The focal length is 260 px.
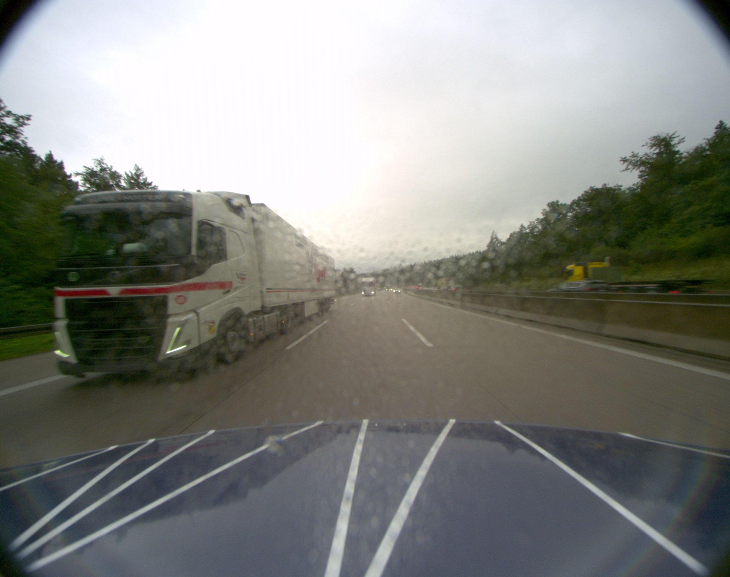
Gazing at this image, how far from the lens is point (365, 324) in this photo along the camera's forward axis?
12096 mm

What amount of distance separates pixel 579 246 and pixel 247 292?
74.6m

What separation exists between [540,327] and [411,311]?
8907mm

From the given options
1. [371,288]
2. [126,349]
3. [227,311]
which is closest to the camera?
[126,349]

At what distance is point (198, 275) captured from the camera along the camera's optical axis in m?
4.61

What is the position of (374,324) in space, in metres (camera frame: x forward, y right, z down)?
(12.09, 0.36, 1.58)

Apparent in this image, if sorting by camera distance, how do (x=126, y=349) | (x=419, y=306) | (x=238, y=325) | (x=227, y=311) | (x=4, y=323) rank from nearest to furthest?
(x=126, y=349) → (x=227, y=311) → (x=238, y=325) → (x=4, y=323) → (x=419, y=306)

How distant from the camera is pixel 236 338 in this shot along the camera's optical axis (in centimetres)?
577

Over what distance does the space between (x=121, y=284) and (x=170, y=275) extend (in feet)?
2.81

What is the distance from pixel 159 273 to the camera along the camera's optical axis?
4.30m

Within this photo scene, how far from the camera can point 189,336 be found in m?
4.39

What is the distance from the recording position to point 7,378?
5.45 meters

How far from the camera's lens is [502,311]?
13084 millimetres

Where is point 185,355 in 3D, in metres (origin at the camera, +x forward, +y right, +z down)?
(4.34, -3.06, 1.09)

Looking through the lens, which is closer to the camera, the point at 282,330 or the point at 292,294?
the point at 282,330

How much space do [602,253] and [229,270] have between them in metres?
48.4

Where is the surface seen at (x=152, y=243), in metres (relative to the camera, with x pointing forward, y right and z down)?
(6.22, -5.19, -1.15)

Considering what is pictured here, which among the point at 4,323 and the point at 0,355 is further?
the point at 4,323

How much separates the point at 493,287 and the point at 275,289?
68305 mm

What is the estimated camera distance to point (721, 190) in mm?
32252

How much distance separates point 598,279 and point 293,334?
24.9 m

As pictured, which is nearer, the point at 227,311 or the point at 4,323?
the point at 227,311

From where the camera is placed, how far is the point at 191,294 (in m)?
4.44
